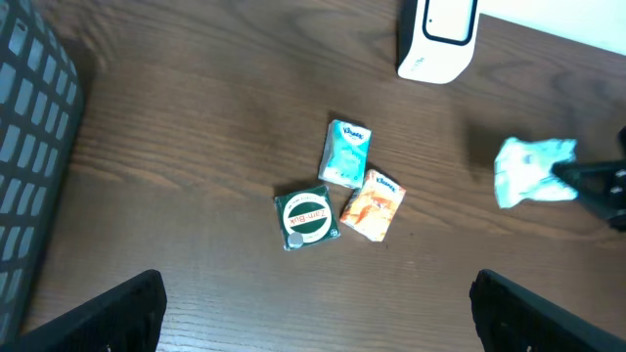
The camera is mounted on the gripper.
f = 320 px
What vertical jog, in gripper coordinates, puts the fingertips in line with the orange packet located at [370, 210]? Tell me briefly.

It's 12.8 cm down.

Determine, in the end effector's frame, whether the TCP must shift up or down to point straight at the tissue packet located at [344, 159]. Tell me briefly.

It's down.

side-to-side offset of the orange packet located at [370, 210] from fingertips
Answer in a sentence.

The left/right displacement of the orange packet located at [370, 210] relative to the tool tip is 6.4 cm to the right.

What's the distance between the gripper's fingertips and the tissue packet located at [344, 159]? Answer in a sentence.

From the fingertips, the distance to the tissue packet located at [344, 159] comes to 28.7 cm.

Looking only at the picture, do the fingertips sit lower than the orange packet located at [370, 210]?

Yes.

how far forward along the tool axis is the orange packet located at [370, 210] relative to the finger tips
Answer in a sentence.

The forward offset of the orange packet located at [370, 210] from the gripper's fingertips along the approach axis is 24.7 cm.

